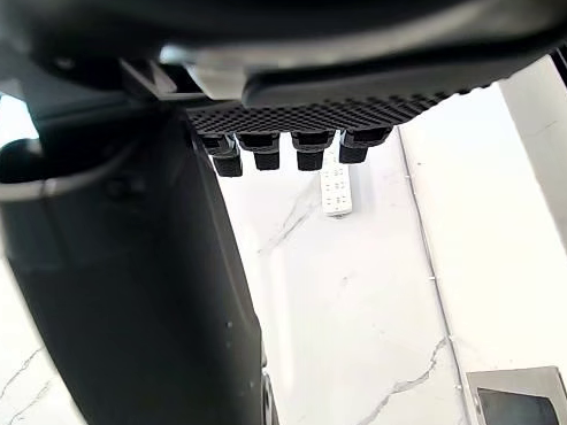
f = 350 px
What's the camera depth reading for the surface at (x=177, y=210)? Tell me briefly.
55 mm from the camera.
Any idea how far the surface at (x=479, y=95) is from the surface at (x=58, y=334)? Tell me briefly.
approx 367 mm
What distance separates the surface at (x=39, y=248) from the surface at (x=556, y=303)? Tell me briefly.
Roughly 291 mm.
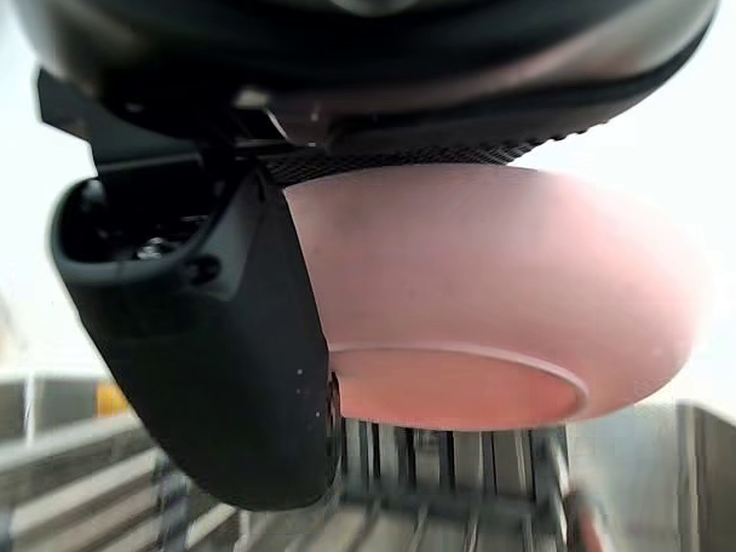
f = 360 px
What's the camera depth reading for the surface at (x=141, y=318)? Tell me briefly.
51 mm from the camera.
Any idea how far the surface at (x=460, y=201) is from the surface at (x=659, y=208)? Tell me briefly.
approx 43 mm
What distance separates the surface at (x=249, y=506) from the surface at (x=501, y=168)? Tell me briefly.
Roughly 93 mm.
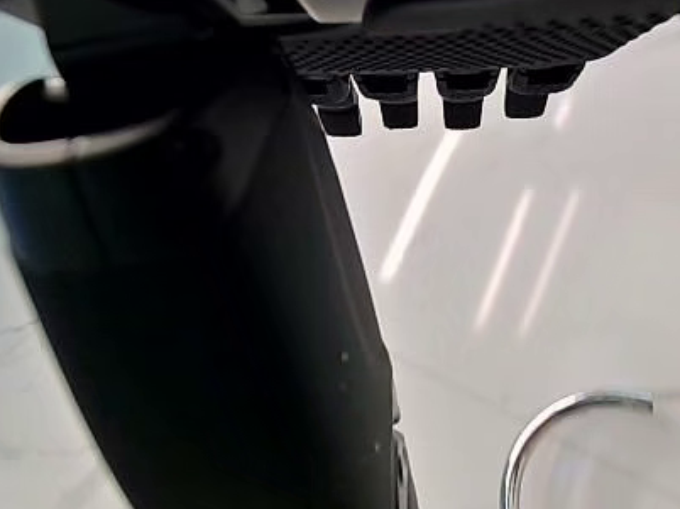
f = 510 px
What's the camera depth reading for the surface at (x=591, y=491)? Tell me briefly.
521 mm from the camera.
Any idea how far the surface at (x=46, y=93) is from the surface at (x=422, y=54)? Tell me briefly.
approx 45 mm
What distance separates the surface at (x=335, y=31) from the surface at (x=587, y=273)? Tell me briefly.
Roughly 598 mm.
